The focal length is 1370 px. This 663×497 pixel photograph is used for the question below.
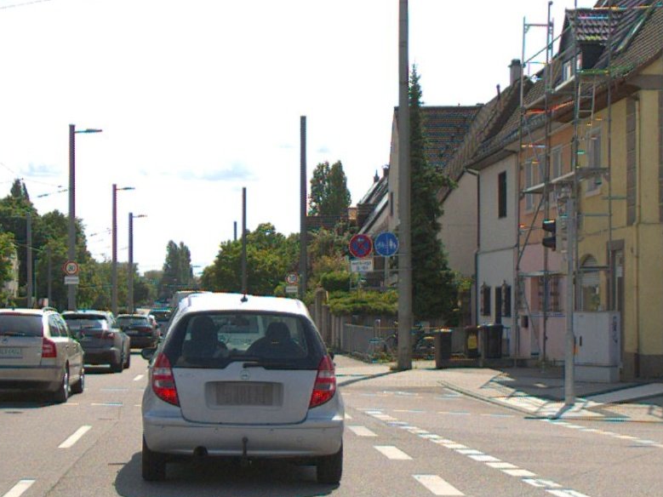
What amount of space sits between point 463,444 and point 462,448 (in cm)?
44

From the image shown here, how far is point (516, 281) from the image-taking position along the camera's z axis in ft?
137

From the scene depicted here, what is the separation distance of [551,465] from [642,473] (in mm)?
847

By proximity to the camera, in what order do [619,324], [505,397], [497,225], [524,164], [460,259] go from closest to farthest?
[505,397] → [619,324] → [524,164] → [497,225] → [460,259]

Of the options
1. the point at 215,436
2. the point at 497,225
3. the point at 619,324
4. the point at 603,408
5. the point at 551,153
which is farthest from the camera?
the point at 497,225

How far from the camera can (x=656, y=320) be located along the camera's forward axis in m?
29.7

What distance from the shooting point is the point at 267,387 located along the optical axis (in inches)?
435

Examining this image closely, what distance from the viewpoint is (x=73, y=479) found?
37.0 ft

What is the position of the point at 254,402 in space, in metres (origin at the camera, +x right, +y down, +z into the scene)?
(-0.62, 1.18, 11.10)

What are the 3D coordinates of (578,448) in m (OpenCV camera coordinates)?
(2.75, 2.13, 15.55)

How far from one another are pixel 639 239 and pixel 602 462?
54.5 feet

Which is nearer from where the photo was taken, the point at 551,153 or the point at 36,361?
the point at 36,361

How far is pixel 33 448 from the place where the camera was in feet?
45.8

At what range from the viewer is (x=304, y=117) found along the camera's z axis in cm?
6994

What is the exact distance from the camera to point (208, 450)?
11241mm

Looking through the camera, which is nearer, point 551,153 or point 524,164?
point 551,153

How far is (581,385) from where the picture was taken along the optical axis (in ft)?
90.1

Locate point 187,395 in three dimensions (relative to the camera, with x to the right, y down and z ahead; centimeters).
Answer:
(-116, 113, 1101)

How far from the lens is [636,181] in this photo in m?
30.3

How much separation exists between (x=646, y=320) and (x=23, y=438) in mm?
17916

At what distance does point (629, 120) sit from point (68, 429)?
59.5 feet

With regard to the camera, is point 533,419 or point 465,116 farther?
point 465,116

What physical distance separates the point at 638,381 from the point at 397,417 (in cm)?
956
